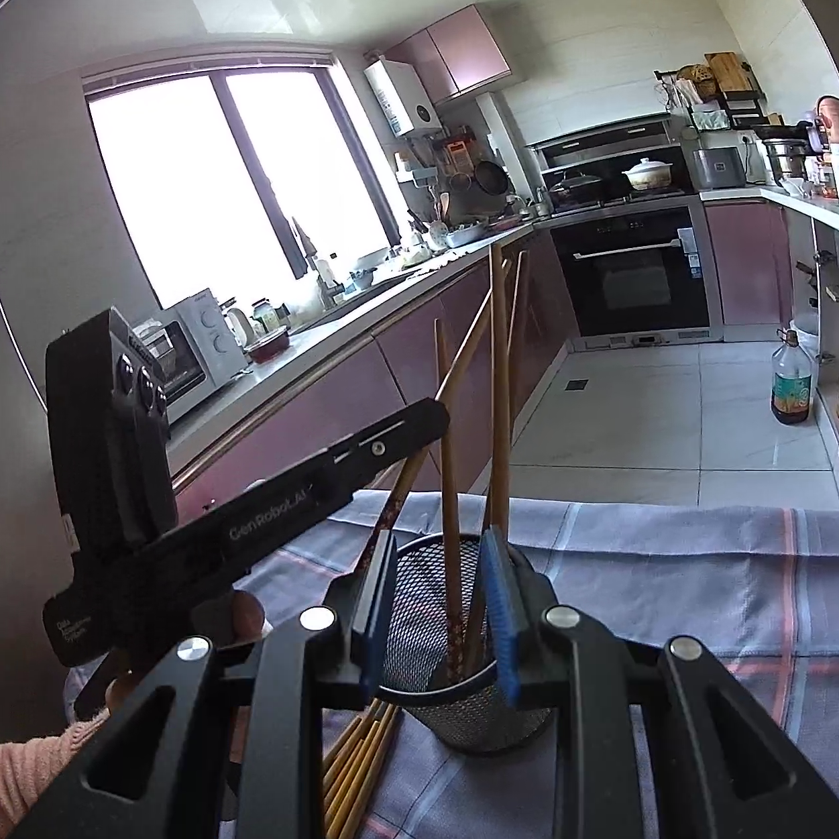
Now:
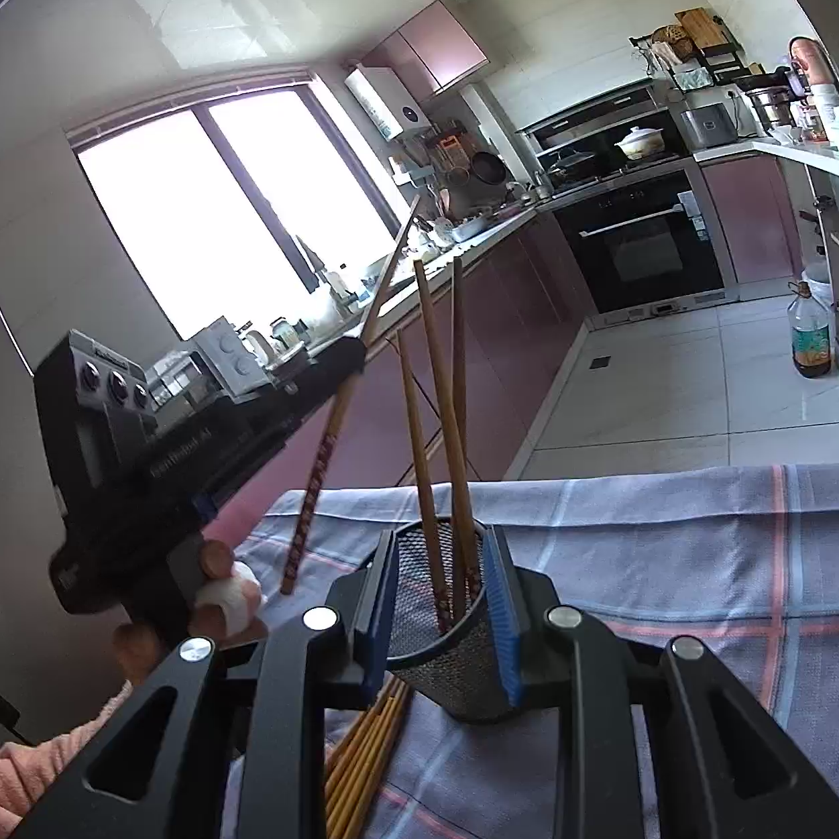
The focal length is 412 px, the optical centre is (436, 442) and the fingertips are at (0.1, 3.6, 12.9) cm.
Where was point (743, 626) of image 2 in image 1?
[754, 663]
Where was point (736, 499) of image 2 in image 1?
[748, 537]
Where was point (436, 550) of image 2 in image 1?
[455, 577]
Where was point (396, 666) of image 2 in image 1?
[397, 700]
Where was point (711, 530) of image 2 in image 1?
[723, 567]
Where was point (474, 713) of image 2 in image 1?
[477, 745]
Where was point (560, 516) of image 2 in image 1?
[565, 540]
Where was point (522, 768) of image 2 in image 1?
[525, 802]
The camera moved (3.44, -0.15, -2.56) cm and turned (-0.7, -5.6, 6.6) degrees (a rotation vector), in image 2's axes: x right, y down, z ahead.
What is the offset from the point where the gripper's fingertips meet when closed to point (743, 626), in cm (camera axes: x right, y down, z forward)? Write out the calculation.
Match in image 1: (754, 663)
Lens distortion: too large to triangulate
Estimated depth ≈ 15.5 cm
Right of the camera ≈ 16.1 cm
Down from the camera ≈ 9.7 cm
From the fingertips = (right, down, depth) − fingertips = (16.1, 9.7, 15.5) − (0.1, 3.6, 12.9) = (16.0, 6.1, 2.6) cm
Between the fingers? no
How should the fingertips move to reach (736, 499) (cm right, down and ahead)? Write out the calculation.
Match in image 1: (748, 537)
Lens distortion: too large to triangulate
Estimated depth ≈ 20.9 cm
Right of the camera ≈ 19.0 cm
Down from the camera ≈ 3.6 cm
From the fingertips = (right, down, depth) − fingertips = (19.0, 3.6, 20.9) − (0.1, 3.6, 12.9) = (18.9, 0.0, 8.0) cm
Between the fingers? no
